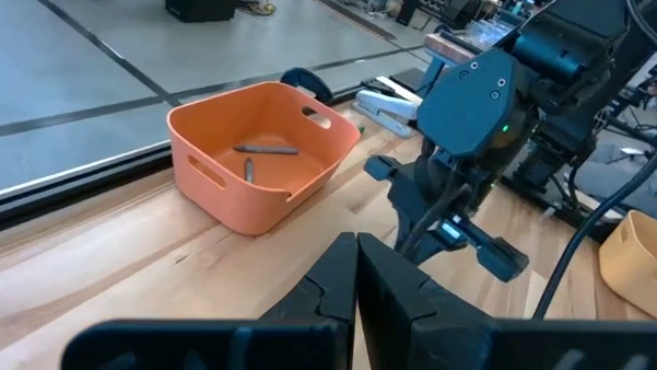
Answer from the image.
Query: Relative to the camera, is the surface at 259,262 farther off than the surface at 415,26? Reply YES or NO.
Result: NO
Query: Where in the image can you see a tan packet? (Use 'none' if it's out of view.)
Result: none
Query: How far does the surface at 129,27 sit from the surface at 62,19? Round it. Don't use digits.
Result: forty-one centimetres
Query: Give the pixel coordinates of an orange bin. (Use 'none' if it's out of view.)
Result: 264,153
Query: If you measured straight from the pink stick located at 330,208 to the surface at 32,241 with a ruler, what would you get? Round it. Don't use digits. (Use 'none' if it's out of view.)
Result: none
